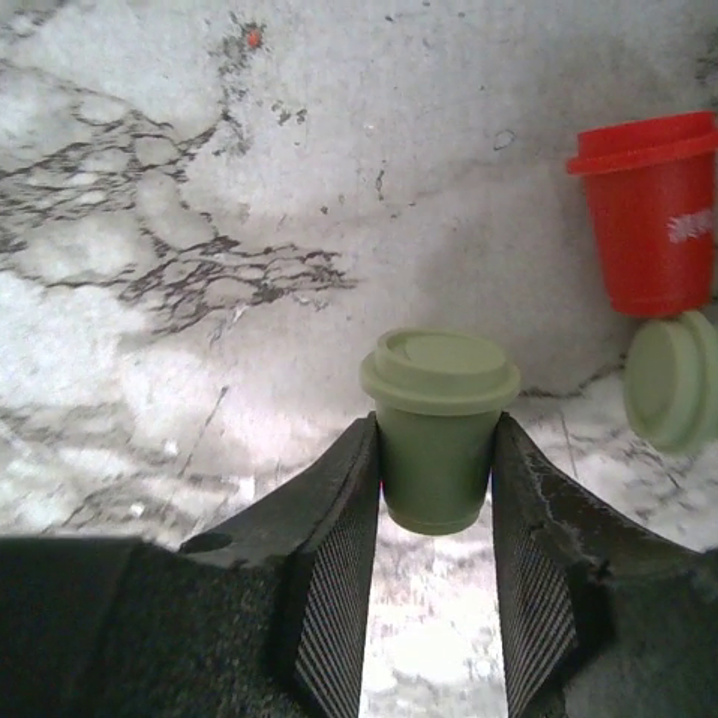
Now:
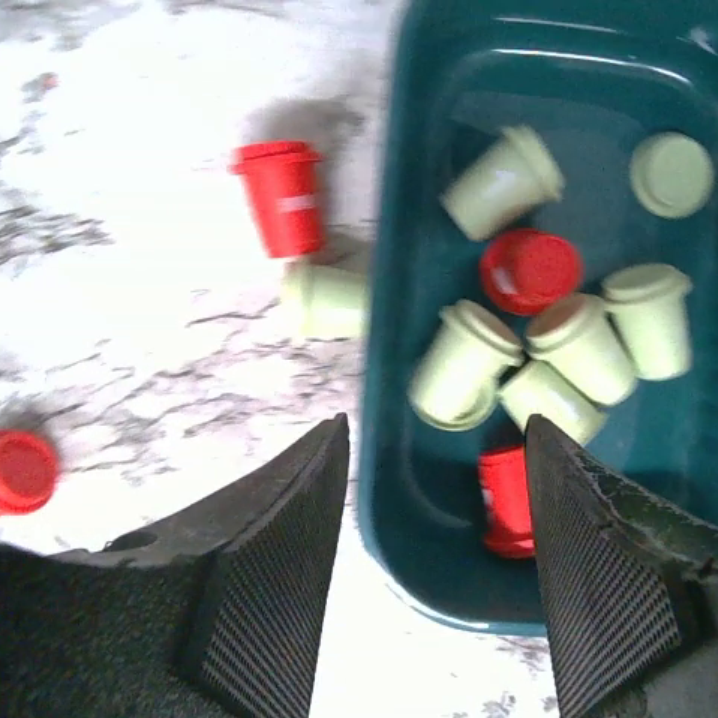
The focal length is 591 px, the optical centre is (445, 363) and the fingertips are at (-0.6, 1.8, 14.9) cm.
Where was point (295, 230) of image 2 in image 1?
[687, 269]
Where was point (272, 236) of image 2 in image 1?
[646, 278]
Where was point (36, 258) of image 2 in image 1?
[242, 312]
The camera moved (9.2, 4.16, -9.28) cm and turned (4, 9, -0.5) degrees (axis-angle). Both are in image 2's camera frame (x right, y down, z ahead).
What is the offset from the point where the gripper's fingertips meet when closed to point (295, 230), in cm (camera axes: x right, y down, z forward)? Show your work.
Match in image 1: (687, 269)
Lens distortion: small
Corrected for the turn = (687, 269) rotated by (-4, -9, 0.5) degrees = (583, 316)
Parallax in x = 583 - 295 = 288 px
Pixels from centre = 583 - 445 = 138 px
Depth = (focal length * move right - pixels from centre * move ahead) / parallax = (591 * 9.2 - 138 * (-9.28)) / 288 = (5437.2 - (-1280.64)) / 288 = 6717.84 / 288 = 23.3 cm
Right of the camera = (x - centre x) * depth / focal length = (295 - 445) * 23.3 / 591 = -5.9 cm
Down from the camera = (y - centre y) * depth / focal length = (230 - 363) * 23.3 / 591 = -5.2 cm
Offset = (right, down, depth) - fingertips = (-5.9, -5.2, 23.3) - (-0.6, 1.8, 14.9) = (-5.3, -7.0, 8.4) cm
Between the fingers? no
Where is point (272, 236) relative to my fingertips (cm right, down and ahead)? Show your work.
Match in image 1: (646, 278)
Lens distortion: small
Corrected for the turn = (646, 278) rotated by (-4, -9, 0.5) degrees = (546, 324)
Parallax in x = 546 - 272 = 274 px
Pixels from centre = 546 - 445 = 101 px
Depth = (focal length * move right - pixels from centre * move ahead) / parallax = (591 * 9.2 - 101 * (-9.28)) / 274 = (5437.2 - (-937.28)) / 274 = 6374.48 / 274 = 23.3 cm
Right of the camera = (x - centre x) * depth / focal length = (272 - 445) * 23.3 / 591 = -6.8 cm
Down from the camera = (y - centre y) * depth / focal length = (236 - 363) * 23.3 / 591 = -5.0 cm
Offset = (right, down, depth) - fingertips = (-6.8, -5.0, 23.3) - (-0.6, 1.8, 14.9) = (-6.2, -6.8, 8.4) cm
Between the fingers? no
